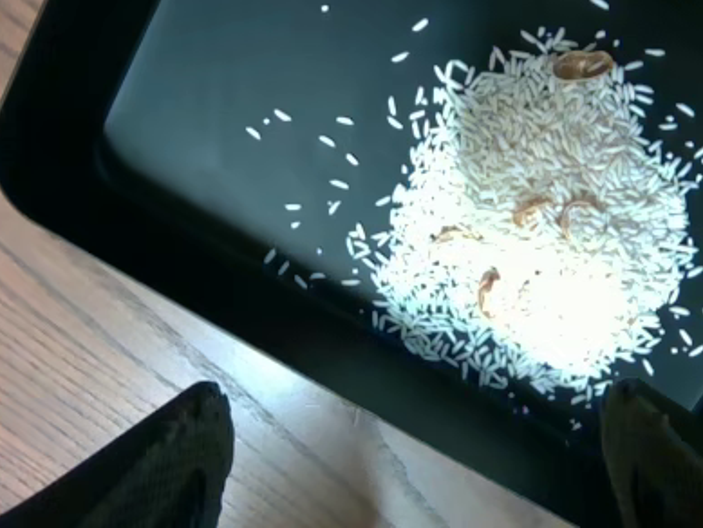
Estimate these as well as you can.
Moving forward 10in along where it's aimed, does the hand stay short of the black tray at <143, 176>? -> no
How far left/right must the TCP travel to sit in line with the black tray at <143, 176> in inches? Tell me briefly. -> Probably 4.0in left.
